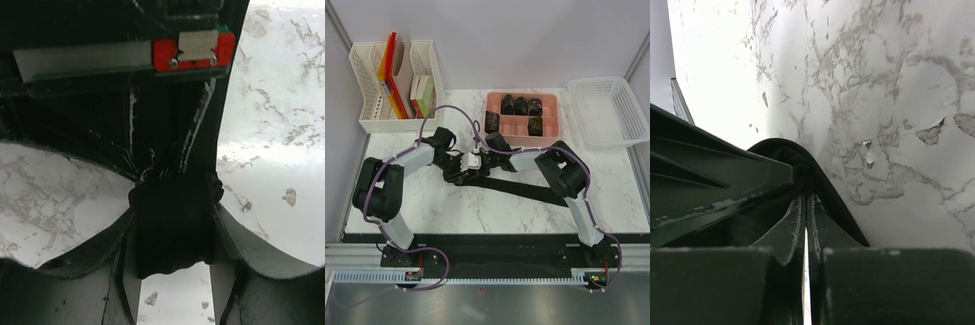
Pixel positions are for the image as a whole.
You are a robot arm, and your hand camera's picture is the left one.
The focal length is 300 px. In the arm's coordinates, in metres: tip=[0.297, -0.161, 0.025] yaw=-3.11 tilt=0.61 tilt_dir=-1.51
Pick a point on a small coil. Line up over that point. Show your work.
Small coil: at (173, 220)
Spot straight below the gripper: (176, 204)
Offset right in the picture ≈ 0.000 m
Offset up in the picture ≈ 0.003 m
Picture right, in the arm's axes = (cos(yaw), sin(yaw)) = (cos(-3.11), sin(-3.11)) = (-1.000, -0.032)
Picture up, in the arm's axes = (-sin(yaw), cos(yaw)) = (0.032, -1.000)
Move = offset right × picture right + offset up × picture up = 0.000 × (-1.000, -0.032) + 0.003 × (0.032, -1.000) = (0.000, -0.003) m
Target = tip + move = (0.297, -0.161) + (0.000, -0.003) = (0.297, -0.164) m
Length of the move = √(0.000² + (-0.003)²) = 0.003 m
Lined up to begin with (within 0.02 m)? 0.003 < 0.02, so yes
